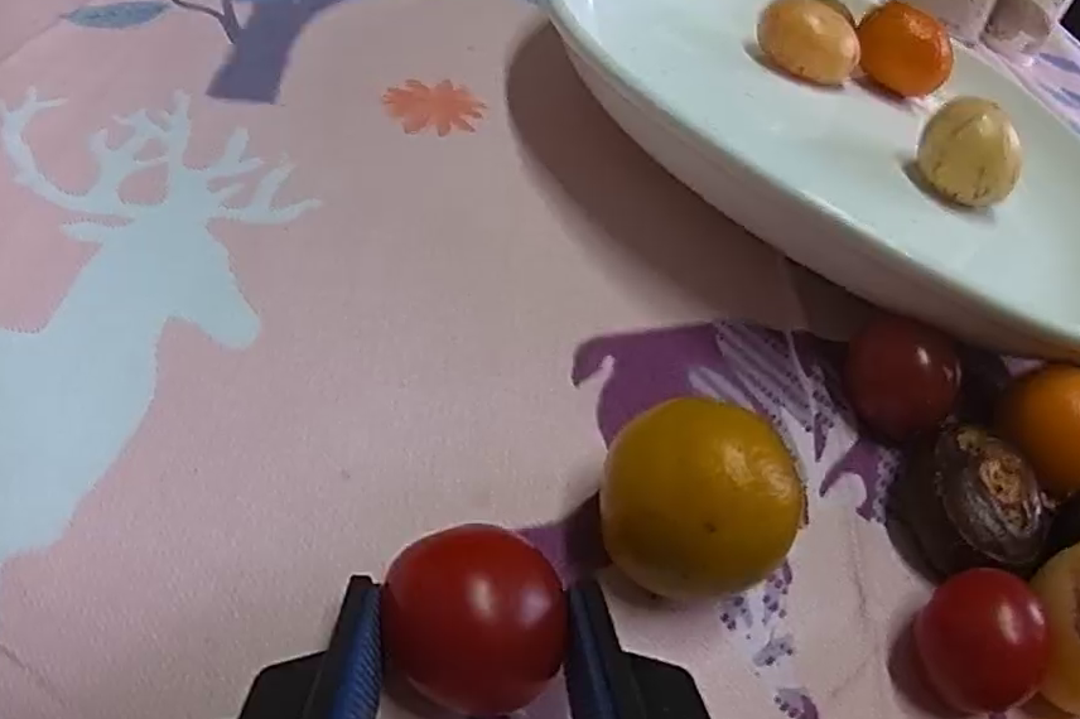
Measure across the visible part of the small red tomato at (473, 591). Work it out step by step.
Real span ≈ 3.0 cm
Endpoints: (473, 525), (473, 714)
Span in the image = 714 - 525 = 189 px
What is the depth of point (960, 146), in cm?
21.6
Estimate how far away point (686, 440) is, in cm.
12.6
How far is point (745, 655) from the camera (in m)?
0.14
